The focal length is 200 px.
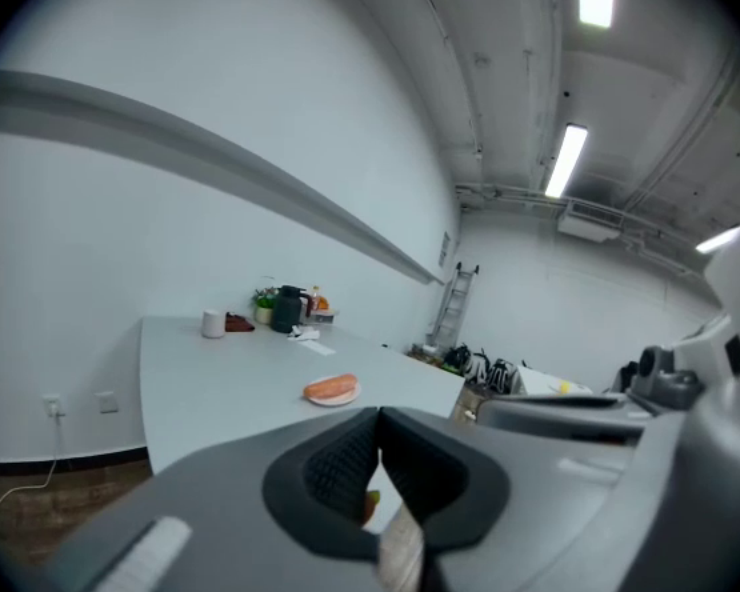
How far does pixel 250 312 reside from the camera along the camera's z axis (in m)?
0.921

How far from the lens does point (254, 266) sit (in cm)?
89.4

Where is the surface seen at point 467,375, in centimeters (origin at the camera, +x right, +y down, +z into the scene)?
(153.2, 123.9, 283.9)

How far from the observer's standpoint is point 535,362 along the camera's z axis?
2.687 metres

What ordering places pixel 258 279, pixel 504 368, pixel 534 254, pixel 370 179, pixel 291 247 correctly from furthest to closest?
pixel 534 254
pixel 504 368
pixel 370 179
pixel 291 247
pixel 258 279

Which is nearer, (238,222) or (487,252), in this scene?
(238,222)

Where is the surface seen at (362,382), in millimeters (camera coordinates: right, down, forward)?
(-25, 268, 594)

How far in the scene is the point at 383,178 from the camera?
1.365 m

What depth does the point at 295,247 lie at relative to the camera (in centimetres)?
107.3

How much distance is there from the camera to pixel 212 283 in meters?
0.745

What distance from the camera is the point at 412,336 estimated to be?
3049mm

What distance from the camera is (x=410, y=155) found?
1.602m

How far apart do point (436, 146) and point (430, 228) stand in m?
1.020

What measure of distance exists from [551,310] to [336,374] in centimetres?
375.2

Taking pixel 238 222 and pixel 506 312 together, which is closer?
pixel 238 222

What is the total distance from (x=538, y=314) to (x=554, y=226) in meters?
1.651

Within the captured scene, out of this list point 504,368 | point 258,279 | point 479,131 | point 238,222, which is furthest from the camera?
point 504,368

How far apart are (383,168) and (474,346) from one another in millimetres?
3189

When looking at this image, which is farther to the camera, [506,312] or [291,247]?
[506,312]

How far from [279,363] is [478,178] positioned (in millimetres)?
3414

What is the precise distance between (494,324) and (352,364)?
331.9 centimetres

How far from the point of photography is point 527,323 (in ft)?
9.392

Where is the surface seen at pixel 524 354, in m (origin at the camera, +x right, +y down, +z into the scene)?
(2.599, 0.949, 2.804)
